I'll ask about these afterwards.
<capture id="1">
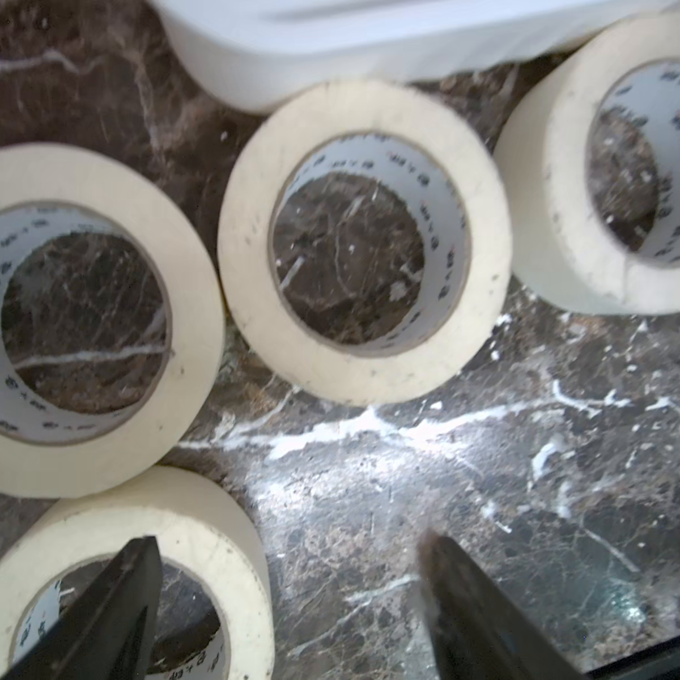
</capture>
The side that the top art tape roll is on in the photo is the left.
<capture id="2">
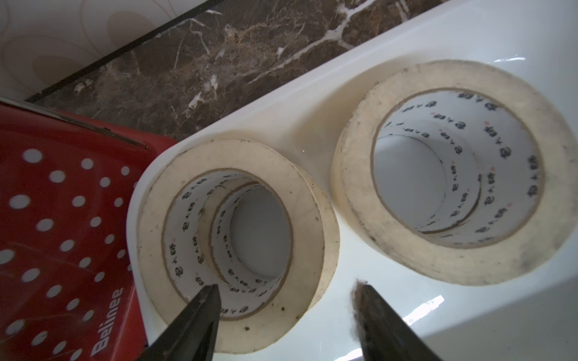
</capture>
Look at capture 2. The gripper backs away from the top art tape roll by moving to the left.
